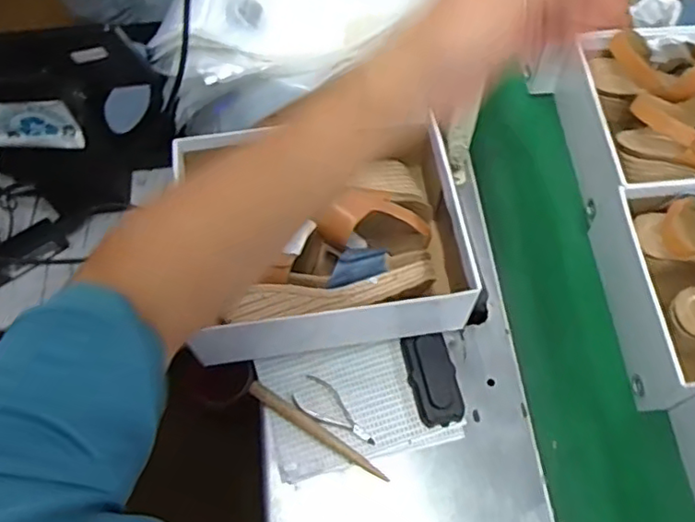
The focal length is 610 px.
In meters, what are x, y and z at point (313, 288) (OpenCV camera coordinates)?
(-0.035, 0.029, 0.640)

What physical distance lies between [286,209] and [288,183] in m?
0.018

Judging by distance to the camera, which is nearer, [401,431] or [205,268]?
[205,268]

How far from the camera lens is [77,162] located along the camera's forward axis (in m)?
0.846

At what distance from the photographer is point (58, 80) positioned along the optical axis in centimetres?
65.9

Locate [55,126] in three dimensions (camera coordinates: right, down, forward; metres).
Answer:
(-0.323, -0.148, 0.674)

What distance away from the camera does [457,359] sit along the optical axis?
0.708 metres

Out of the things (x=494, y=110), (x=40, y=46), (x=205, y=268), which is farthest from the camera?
(x=494, y=110)

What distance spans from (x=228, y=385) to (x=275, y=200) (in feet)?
3.162

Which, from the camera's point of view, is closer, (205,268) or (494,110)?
(205,268)

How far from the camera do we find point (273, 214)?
343mm

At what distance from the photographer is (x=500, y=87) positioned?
0.904 metres

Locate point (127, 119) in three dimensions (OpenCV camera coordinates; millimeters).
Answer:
(-308, -198, 852)

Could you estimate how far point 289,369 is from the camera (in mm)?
696

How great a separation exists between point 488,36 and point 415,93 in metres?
0.050

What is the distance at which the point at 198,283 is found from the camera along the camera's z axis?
0.350 m

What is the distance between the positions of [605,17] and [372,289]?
0.595 metres

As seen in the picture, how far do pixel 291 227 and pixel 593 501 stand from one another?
496 mm

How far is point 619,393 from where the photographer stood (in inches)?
27.30

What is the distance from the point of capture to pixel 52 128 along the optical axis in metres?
0.676

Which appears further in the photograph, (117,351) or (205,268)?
(205,268)

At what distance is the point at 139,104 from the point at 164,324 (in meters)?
0.602

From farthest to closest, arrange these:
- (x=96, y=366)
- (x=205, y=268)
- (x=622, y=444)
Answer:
(x=622, y=444) → (x=205, y=268) → (x=96, y=366)
